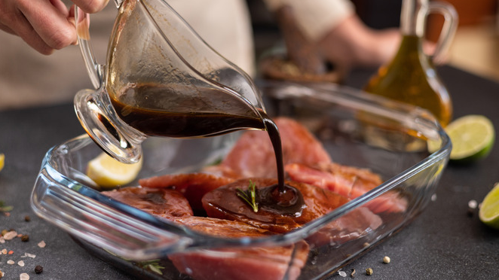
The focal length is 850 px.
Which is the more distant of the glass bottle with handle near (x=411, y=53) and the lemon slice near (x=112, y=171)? The more distant is the glass bottle with handle.
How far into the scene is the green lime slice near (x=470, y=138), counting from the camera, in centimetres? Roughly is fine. Approximately 91 cm.
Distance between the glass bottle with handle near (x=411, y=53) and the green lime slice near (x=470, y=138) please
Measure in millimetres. Best guess: 110 mm.
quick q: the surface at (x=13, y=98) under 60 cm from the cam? no
